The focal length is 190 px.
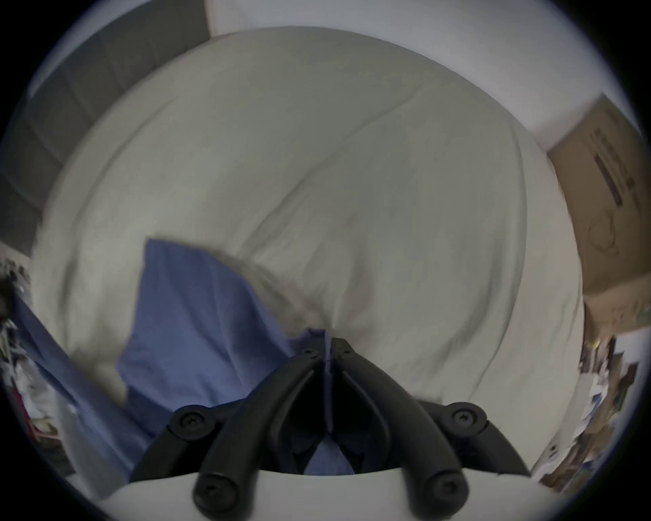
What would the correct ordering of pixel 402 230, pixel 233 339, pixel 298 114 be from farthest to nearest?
pixel 298 114 → pixel 402 230 → pixel 233 339

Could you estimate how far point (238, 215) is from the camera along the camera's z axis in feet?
0.398

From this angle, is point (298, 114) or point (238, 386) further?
point (298, 114)

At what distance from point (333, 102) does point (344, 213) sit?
142 millimetres

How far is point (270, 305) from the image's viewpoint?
113mm

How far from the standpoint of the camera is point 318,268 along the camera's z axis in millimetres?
121

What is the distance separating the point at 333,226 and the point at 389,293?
57 mm

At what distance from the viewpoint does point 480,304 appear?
0.121 meters

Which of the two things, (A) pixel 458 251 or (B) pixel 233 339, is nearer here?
(B) pixel 233 339

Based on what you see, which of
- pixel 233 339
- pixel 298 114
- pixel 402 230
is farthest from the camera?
pixel 298 114

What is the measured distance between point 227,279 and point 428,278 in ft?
0.441

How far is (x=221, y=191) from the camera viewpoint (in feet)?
0.409

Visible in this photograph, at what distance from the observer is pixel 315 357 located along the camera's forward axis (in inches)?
3.34

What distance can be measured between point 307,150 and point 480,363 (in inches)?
8.89

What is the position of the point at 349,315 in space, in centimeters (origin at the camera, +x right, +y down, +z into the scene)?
(1.5, 3.4, 11.8)

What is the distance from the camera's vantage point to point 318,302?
0.118 m

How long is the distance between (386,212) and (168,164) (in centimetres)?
20.1

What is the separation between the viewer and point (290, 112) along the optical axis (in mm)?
151

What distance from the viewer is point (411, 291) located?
4.75 inches

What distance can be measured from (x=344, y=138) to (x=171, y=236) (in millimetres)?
162

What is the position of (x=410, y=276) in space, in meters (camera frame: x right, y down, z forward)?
(0.058, 0.010, 0.123)

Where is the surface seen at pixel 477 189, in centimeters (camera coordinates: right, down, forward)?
(15.8, -7.5, 15.1)
